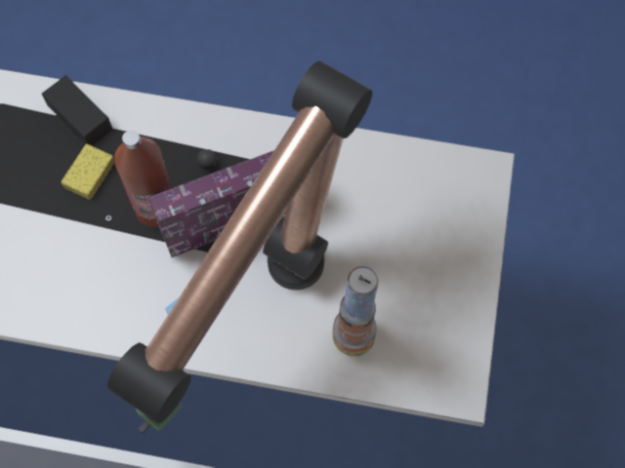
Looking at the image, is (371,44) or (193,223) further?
(371,44)

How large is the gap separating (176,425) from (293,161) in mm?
1424

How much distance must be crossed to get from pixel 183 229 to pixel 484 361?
650 mm

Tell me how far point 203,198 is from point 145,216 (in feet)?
0.641

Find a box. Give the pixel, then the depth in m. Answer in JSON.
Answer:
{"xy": [77, 111], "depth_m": 1.995}

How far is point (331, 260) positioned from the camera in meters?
1.928

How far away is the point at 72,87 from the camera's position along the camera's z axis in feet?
6.621

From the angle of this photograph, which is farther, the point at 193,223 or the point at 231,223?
the point at 193,223

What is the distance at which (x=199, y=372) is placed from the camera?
1842mm

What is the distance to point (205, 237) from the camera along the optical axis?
1.905 meters

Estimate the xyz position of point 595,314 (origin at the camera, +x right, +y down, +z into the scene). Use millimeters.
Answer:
(849, 242, 2804)

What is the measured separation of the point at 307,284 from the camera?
1879 mm

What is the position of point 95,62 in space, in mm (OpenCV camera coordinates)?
(-727, -573, 3124)

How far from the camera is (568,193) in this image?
295.6 centimetres

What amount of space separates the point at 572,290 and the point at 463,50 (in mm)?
900

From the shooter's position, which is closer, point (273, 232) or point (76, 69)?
point (273, 232)

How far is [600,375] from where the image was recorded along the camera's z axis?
273.2 centimetres

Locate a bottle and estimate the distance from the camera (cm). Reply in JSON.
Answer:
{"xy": [142, 174], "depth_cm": 173.3}

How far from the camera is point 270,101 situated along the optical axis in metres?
3.073
